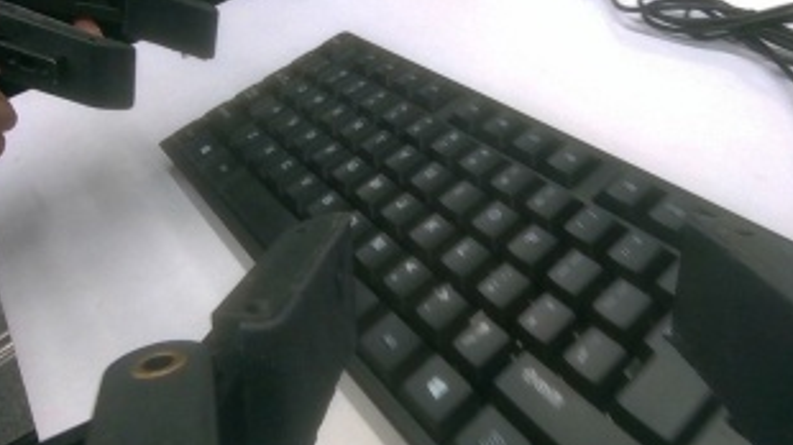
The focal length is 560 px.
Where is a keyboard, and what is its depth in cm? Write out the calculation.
Pixel: (515, 231)
Endpoints: (392, 424), (674, 187)
Size in the image = sqrt((674 - 392)**2 + (424 - 187)**2) = 368 px
Real size ~ 12.6 cm
Distance = focal length * real size / size in the image = 560 * 12.6 / 368 = 19.2 cm
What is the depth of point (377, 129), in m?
0.262
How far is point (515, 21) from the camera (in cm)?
35.3
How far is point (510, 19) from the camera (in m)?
0.358
